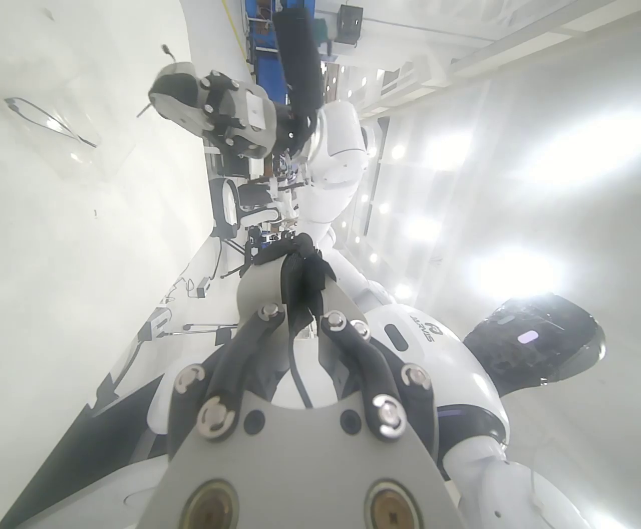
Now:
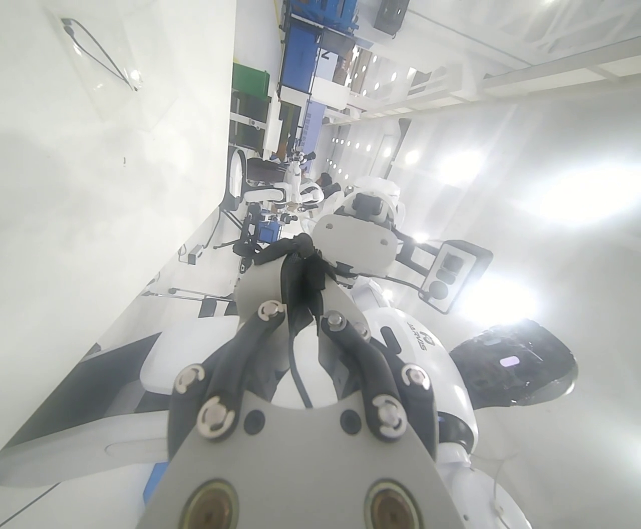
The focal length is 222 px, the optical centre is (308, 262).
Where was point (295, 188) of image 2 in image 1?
[287, 204]
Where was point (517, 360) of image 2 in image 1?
[535, 335]
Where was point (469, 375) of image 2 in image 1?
[489, 359]
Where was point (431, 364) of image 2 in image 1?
[442, 355]
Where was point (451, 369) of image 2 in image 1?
[466, 357]
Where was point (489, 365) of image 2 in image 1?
[507, 345]
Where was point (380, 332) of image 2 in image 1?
[384, 330]
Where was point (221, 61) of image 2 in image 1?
hidden
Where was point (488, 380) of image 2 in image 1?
[509, 361]
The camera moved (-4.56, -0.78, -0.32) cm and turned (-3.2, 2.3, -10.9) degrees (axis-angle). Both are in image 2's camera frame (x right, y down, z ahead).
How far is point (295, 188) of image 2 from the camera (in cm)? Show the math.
Match in image 1: (287, 204)
Lens distortion: small
With the camera's turn undone = (287, 204) rotated by (3.2, -2.3, 10.9) degrees = (290, 187)
Disparity in x = 290 - 295 = -5 px, too small to triangulate
Estimated depth: about 268.4 cm
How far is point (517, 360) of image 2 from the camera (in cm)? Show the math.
Match in image 1: (535, 335)
Lens distortion: small
With the camera's turn undone = (535, 335) rotated by (3.2, -2.3, 10.9) degrees = (498, 357)
Disparity in x = 498 - 517 = -19 px
Pixels from centre = 498 - 308 = 190 px
Depth = (focal length * move right - pixels from centre * move ahead) / disparity = (222 * (-4.56) - 190 * (-0.32)) / (-19) = (-1012.32 - (-60.8)) / (-19) = -951.52 / (-19) = 50.1 cm
